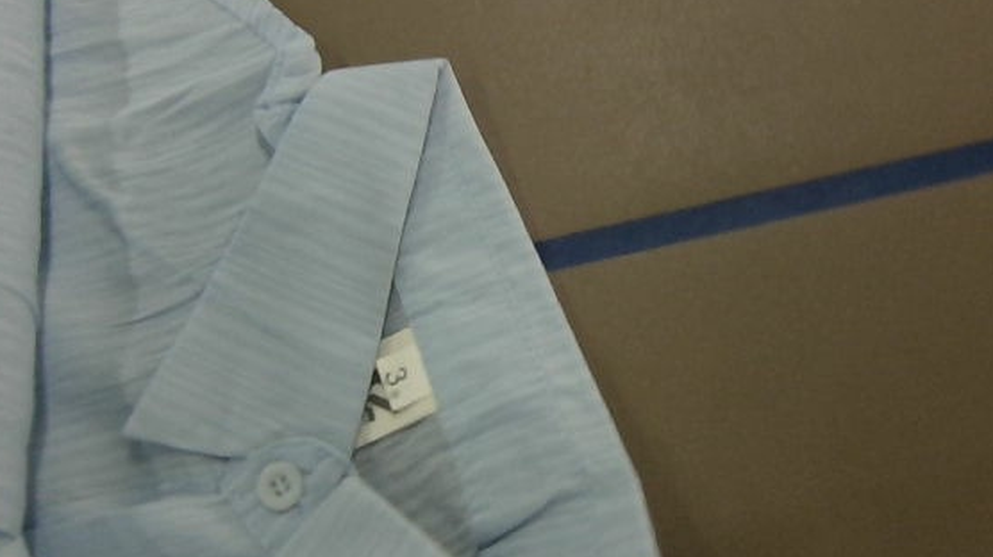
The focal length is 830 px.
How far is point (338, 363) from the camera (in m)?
0.23
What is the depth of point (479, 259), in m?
0.23
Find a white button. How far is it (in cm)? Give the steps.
Location: (281, 482)
Edge pixels: (279, 461), (279, 511)
Size in the image = 511 - 461 = 50 px
Actual size: about 1.3 cm
Depth = focal length * actual size / size in the image = 830 * 1.3 / 50 = 21.6 cm
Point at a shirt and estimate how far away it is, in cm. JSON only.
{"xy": [199, 220], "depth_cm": 24.8}
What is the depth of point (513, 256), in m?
0.23
